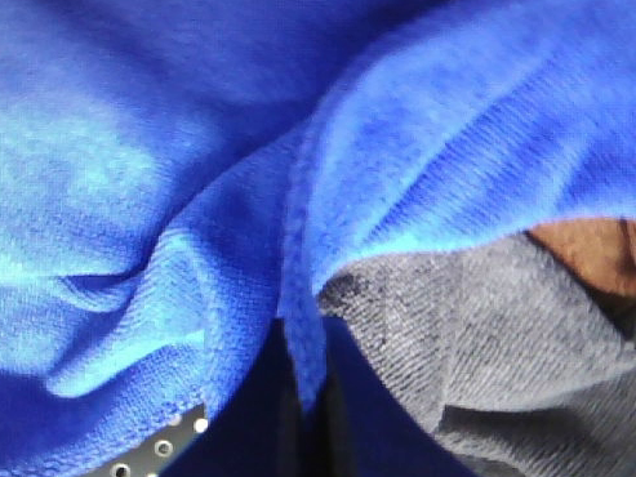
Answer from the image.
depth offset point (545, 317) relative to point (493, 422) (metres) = -0.029
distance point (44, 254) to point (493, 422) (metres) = 0.130
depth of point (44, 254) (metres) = 0.146
